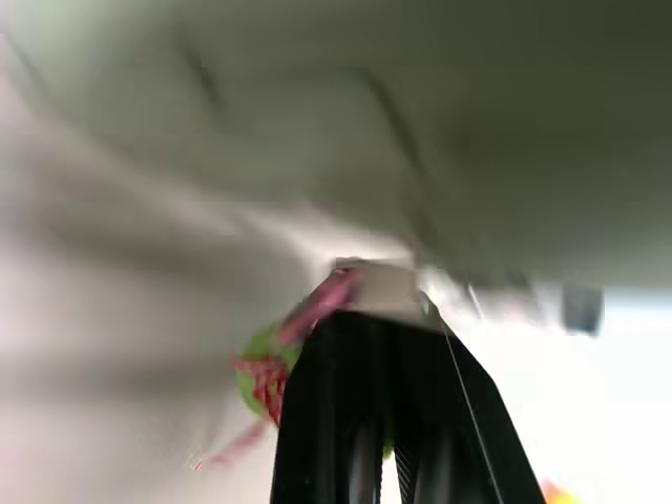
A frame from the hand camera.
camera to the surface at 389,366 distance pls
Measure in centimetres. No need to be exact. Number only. 7
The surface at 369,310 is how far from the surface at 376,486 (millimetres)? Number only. 28
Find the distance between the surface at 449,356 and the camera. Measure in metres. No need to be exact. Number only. 0.07
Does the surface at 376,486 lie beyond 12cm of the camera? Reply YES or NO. NO
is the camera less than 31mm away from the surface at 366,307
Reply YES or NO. NO
